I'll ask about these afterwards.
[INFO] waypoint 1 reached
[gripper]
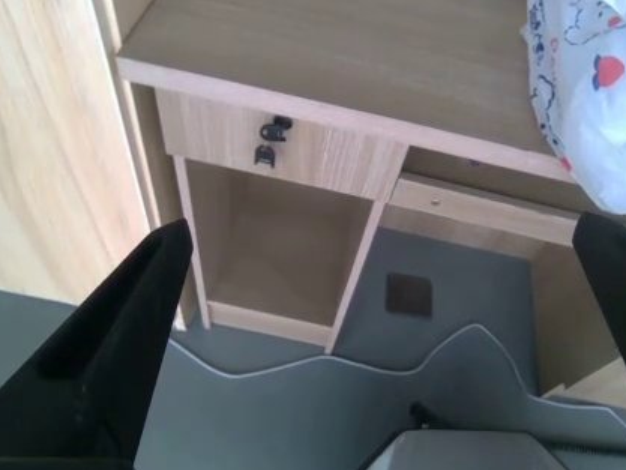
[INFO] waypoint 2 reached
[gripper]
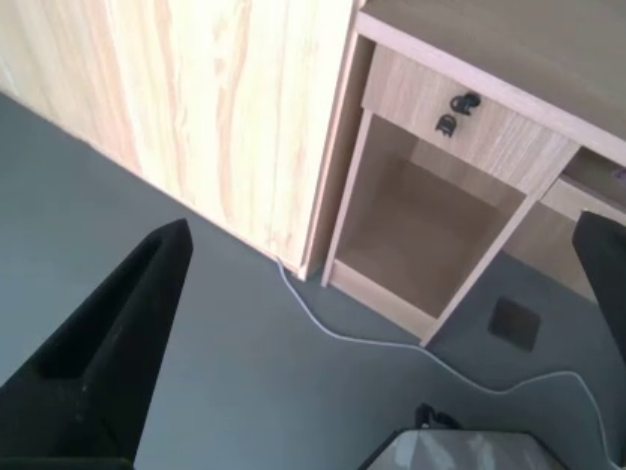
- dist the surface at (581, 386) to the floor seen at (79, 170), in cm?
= 137.2
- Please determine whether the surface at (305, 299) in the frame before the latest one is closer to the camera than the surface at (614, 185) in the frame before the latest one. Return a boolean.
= false
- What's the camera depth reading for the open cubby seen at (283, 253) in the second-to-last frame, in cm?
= 108.4
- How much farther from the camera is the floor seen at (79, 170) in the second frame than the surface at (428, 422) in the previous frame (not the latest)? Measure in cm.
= 29.0
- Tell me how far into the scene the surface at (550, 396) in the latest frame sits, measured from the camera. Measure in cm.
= 110.1
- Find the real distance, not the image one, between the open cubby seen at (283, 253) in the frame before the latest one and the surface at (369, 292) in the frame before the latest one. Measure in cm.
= 25.9
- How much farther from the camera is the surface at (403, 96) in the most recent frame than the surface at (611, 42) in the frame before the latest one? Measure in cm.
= 25.4
